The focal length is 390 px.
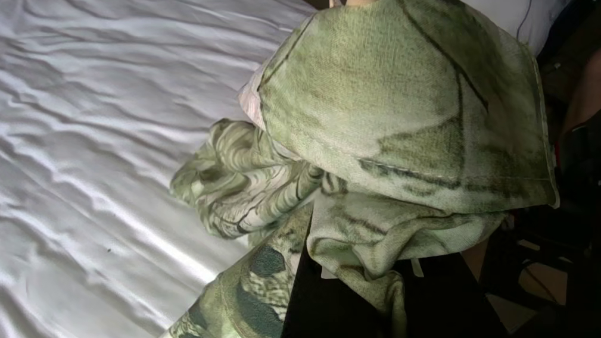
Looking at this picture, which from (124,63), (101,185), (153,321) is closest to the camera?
(153,321)

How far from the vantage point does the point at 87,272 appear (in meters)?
0.422

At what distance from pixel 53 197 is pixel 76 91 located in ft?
0.559

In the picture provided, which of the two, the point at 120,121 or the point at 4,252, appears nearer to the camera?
the point at 4,252

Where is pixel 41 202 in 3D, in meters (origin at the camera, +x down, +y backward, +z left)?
(0.039, -0.460, 0.297)

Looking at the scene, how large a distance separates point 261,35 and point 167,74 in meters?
0.184

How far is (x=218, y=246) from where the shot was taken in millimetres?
445

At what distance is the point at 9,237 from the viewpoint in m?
0.432

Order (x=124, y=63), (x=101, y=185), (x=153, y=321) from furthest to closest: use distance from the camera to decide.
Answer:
(x=124, y=63) > (x=101, y=185) > (x=153, y=321)

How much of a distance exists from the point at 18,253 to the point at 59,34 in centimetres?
35.8

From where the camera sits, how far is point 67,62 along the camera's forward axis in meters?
0.584

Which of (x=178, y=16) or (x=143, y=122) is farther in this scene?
(x=178, y=16)

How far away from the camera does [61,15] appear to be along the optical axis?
2.079ft

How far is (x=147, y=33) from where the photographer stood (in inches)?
25.30

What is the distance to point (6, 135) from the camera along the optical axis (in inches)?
19.83

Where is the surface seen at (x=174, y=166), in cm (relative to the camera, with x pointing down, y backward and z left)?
(-0.3, -50.2, 16.0)

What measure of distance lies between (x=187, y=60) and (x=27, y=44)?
8.83 inches

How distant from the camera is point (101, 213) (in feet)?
1.509

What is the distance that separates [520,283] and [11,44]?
0.783 meters

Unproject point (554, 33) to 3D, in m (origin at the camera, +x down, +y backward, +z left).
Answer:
(-0.358, -0.964, -0.669)

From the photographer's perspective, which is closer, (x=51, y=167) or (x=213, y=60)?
(x=51, y=167)

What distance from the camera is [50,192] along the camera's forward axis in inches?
18.43

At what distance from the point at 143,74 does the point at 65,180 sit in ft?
0.648
